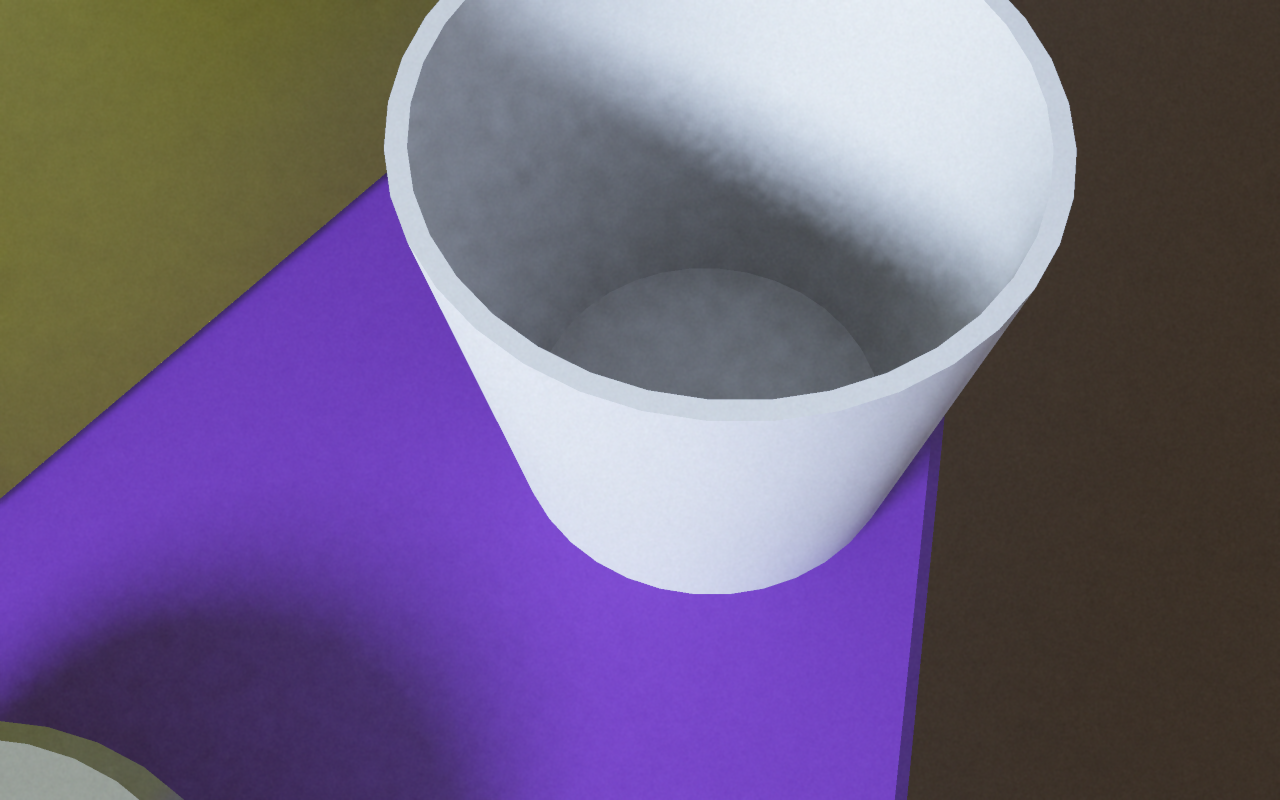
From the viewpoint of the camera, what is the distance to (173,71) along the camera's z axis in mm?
267

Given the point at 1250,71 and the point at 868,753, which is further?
the point at 1250,71

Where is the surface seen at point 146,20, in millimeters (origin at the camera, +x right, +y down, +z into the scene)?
(-69, -53, 256)

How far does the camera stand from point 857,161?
288 mm

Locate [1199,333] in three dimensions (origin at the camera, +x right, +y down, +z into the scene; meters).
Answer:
(0.437, -0.052, 1.421)

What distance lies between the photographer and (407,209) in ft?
0.763

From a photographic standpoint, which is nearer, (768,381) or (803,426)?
(803,426)

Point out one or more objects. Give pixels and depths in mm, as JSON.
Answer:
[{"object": "cup", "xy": [726, 251], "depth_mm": 314}]

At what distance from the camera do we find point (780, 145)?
294 mm

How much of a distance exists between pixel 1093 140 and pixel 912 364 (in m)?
1.362

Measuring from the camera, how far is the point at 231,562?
291 mm

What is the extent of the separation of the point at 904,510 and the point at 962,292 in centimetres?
4.5

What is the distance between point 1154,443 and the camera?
136.9cm

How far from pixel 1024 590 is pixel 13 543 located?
1.085 m

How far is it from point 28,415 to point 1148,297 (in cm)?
125.7

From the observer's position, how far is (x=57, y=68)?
0.813ft

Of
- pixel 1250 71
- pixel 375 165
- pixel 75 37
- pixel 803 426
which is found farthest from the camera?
pixel 1250 71

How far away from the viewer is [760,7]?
276 mm
